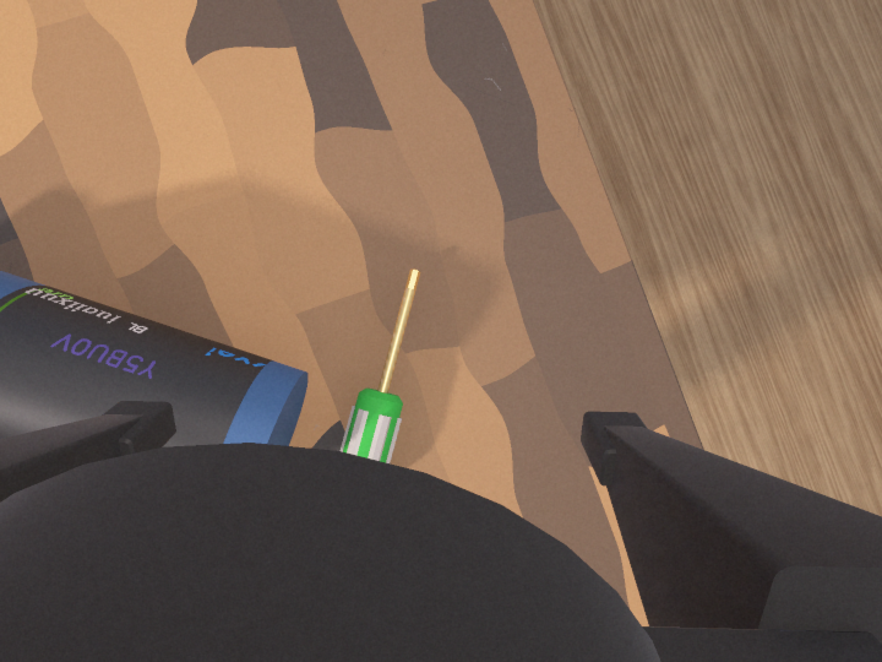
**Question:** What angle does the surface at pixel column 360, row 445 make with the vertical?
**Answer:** 83 degrees.

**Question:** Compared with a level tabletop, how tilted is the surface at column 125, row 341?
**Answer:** 46 degrees.

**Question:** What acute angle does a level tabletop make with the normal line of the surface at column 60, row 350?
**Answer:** 65 degrees.

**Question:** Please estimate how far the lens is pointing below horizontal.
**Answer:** 82 degrees.

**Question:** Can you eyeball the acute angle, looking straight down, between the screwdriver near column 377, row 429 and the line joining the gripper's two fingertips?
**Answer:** 77 degrees.

